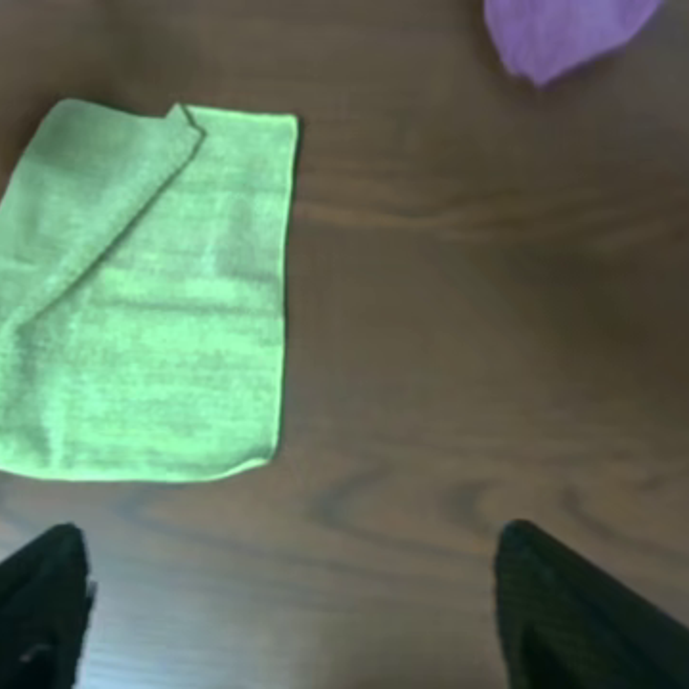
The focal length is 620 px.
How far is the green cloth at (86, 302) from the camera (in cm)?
49.6
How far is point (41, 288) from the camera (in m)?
0.45
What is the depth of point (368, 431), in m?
0.44
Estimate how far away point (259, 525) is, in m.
0.43
